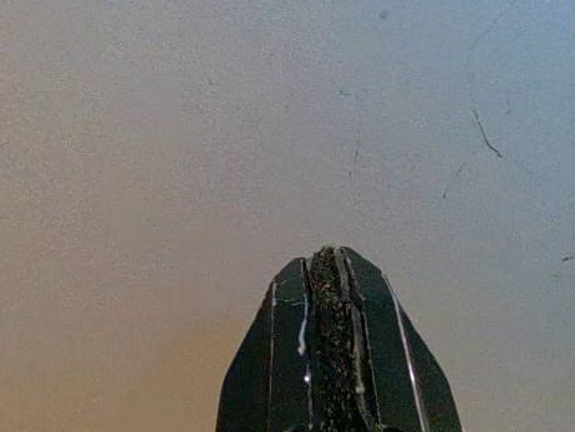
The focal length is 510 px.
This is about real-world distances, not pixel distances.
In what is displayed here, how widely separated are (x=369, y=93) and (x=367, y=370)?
0.077 m

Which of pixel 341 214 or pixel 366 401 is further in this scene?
pixel 341 214

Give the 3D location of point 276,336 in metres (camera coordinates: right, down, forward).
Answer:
(-0.002, 0.019, 0.080)

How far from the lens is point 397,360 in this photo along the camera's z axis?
0.249 ft

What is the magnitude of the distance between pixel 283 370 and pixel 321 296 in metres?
0.018

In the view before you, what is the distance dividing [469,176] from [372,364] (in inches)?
3.02

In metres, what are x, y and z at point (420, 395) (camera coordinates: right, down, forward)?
(0.018, 0.025, 0.072)

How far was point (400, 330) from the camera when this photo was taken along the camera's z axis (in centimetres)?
8.2

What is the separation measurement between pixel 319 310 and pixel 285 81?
0.213 ft

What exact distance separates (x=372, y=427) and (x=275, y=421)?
0.012 metres

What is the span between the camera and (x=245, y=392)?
0.242 feet

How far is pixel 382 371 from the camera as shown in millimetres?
73

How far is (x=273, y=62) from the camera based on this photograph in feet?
0.413

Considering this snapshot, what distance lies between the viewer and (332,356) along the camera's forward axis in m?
0.076

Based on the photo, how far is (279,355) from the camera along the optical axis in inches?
3.03

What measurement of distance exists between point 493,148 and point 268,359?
3.51 inches

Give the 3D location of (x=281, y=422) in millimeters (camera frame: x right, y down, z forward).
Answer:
(-1, 27, 66)

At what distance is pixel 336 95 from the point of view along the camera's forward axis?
0.129 meters

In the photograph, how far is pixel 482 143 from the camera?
134mm
